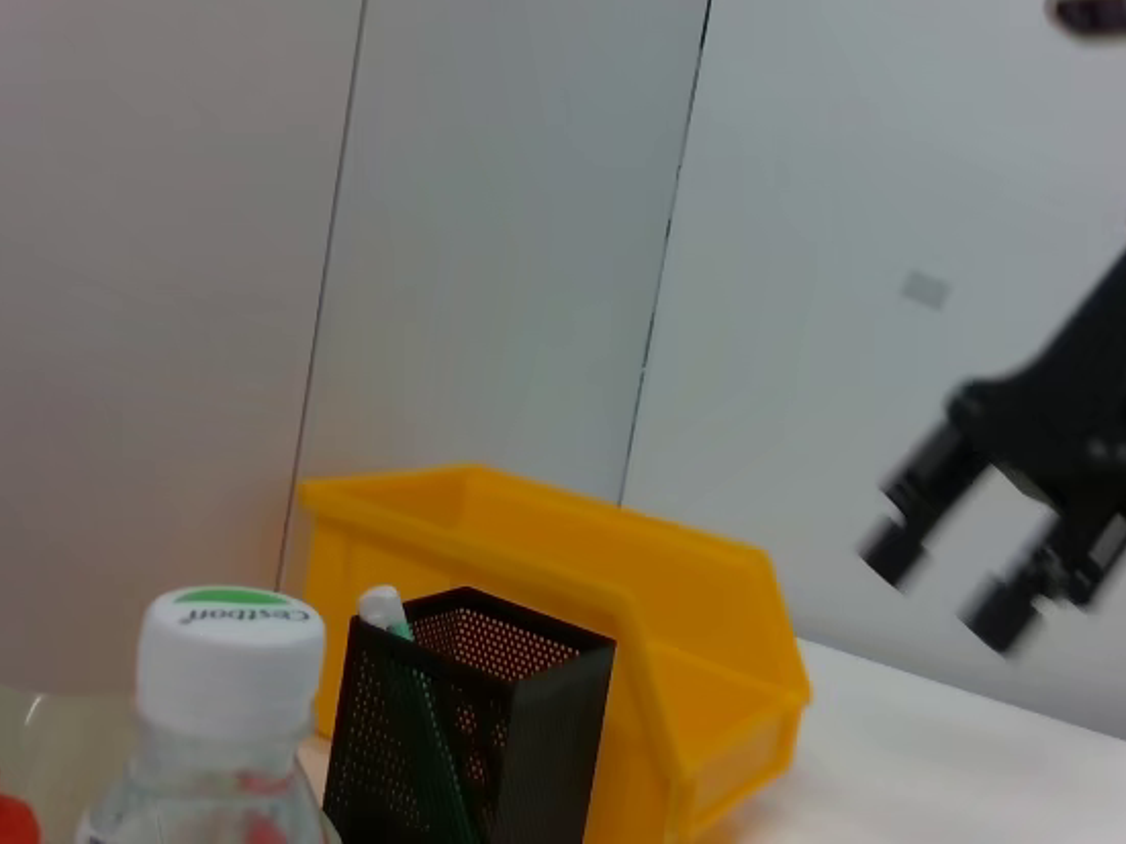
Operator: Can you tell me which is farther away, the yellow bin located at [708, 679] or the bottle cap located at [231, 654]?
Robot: yellow bin
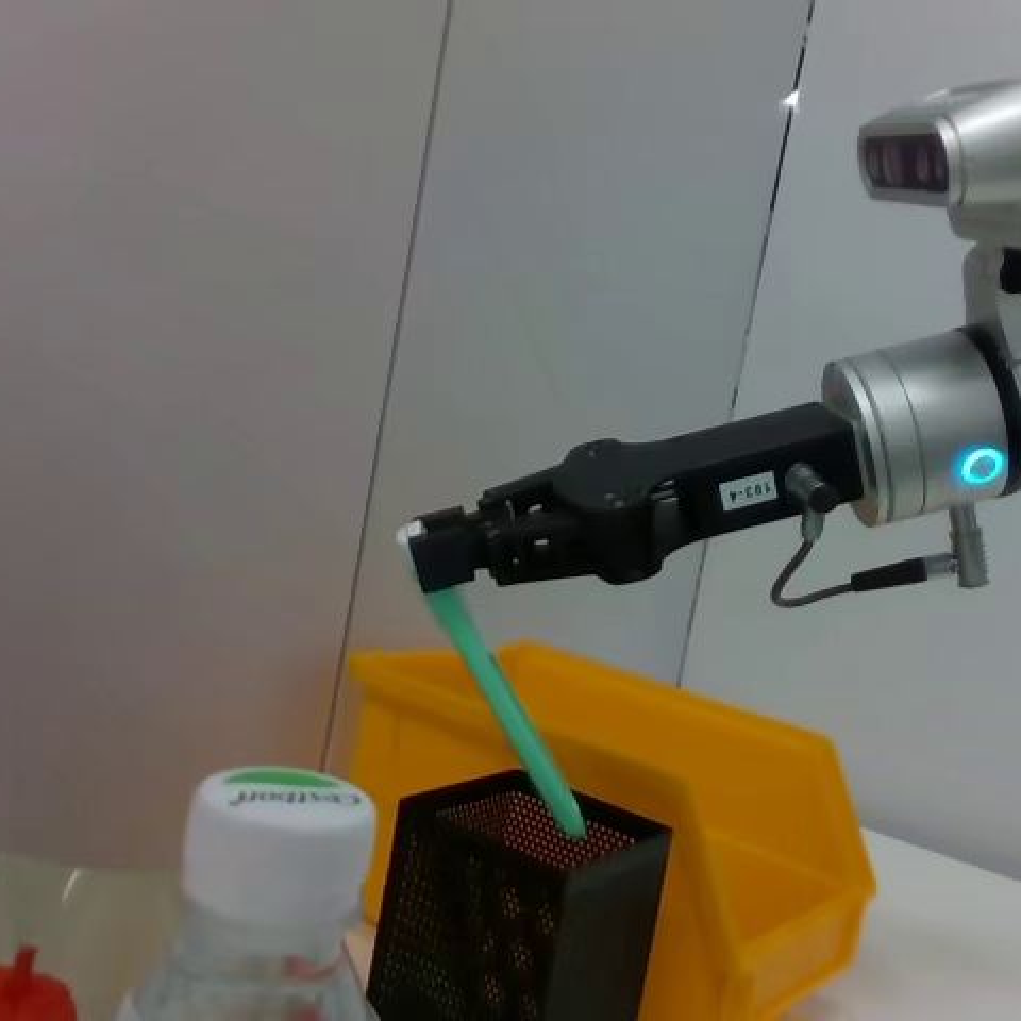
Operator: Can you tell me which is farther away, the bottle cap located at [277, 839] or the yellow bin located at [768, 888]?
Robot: yellow bin
